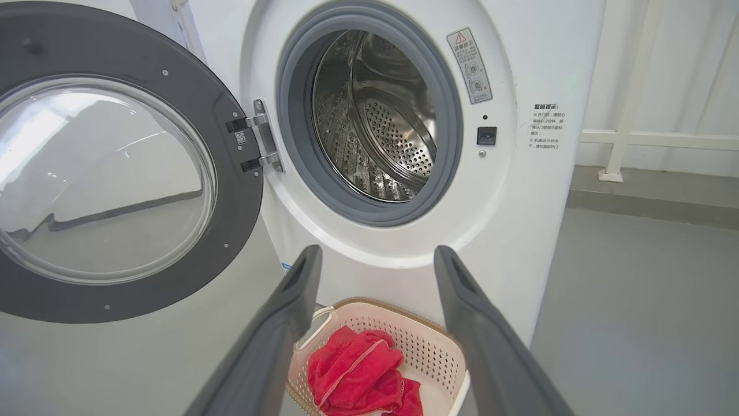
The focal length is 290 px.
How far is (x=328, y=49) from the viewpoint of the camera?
44.9 centimetres

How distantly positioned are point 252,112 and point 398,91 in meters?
0.323

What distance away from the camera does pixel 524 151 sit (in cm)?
30.3

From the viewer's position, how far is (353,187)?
580 mm

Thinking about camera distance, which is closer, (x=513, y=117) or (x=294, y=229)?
(x=513, y=117)

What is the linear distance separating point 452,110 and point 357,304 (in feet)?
1.293

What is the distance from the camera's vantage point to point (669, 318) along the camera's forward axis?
56.8cm

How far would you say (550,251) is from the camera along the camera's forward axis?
13.34 inches

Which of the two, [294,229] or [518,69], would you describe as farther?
[294,229]

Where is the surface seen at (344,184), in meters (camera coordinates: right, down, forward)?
(-0.050, -0.051, 0.571)

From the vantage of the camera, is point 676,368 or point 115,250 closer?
point 115,250

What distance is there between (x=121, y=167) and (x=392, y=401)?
0.500m

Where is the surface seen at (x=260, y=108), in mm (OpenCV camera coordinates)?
(-193, -177, 495)

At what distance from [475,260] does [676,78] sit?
3.072 ft

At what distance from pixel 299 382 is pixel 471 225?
37.0cm

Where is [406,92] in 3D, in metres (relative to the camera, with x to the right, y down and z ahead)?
(0.081, -0.264, 0.634)

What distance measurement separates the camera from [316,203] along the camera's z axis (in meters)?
0.553

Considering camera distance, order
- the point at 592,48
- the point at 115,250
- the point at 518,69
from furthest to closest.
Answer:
the point at 115,250
the point at 518,69
the point at 592,48

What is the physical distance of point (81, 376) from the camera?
2.020 ft

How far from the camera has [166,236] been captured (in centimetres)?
43.9

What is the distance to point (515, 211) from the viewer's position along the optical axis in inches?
13.32

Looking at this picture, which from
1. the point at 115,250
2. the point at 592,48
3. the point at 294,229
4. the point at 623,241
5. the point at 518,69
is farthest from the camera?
the point at 623,241
